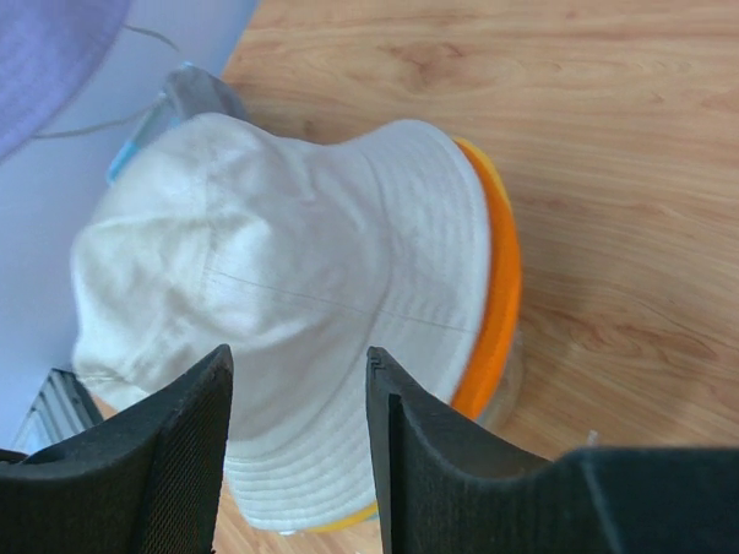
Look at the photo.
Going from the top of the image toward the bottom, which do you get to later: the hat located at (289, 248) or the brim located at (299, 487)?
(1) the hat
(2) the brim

(2) the brim

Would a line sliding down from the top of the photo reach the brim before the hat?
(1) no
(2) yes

(1) no

